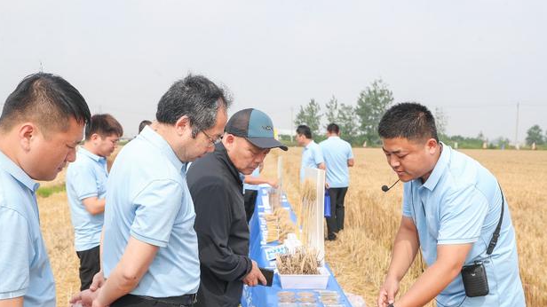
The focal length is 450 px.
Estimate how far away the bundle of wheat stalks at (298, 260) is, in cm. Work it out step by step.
Opposite edges: (276, 262), (320, 261)
Actual span ≈ 34.8 cm
Span in pixels = √((320 − 276)² + (262 − 261)²) = 44 px
Depth = focal length × actual span / span in pixels = 450 × 34.8 / 44 = 355.9 cm
